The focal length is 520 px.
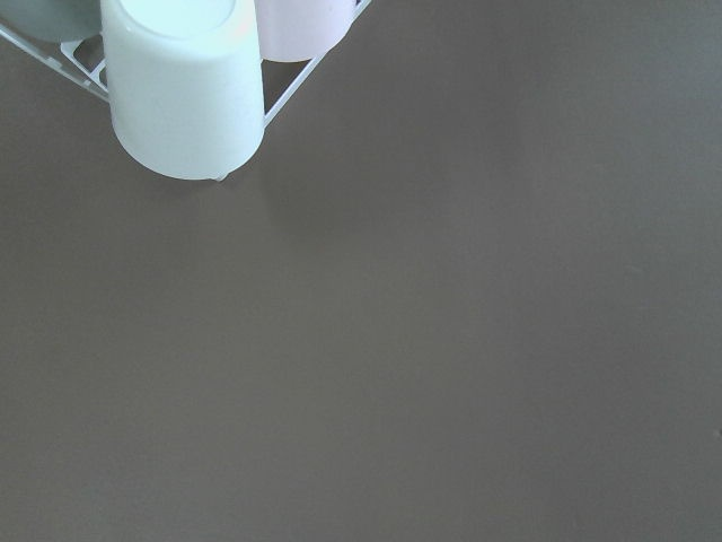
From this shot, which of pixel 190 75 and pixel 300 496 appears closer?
pixel 190 75

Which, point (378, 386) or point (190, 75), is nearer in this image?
point (190, 75)

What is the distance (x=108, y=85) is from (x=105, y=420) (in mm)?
238

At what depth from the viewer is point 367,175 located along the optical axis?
0.358 meters

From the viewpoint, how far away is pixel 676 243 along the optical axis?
1.203 feet

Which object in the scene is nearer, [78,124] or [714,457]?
[78,124]

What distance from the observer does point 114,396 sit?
1.196 feet

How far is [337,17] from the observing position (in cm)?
25.5

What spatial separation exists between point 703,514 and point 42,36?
533 mm

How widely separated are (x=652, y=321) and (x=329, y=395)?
234 millimetres

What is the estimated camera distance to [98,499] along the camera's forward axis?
1.213ft

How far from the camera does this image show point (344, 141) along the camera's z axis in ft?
1.166

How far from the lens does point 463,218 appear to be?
1.187ft

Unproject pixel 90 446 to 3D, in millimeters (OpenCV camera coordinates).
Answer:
(-190, 121, 367)

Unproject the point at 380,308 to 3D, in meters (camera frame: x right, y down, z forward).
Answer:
(0.013, 0.024, 0.365)

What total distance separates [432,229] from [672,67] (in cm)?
19.8

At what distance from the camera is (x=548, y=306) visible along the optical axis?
1.207 ft

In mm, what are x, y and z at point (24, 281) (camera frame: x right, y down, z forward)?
(-230, 5, 357)

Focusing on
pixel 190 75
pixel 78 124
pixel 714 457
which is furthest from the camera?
pixel 714 457

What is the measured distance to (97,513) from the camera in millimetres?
370

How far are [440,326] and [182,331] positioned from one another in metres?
0.179

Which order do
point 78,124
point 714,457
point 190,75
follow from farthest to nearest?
point 714,457 → point 78,124 → point 190,75

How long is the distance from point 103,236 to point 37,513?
0.203m
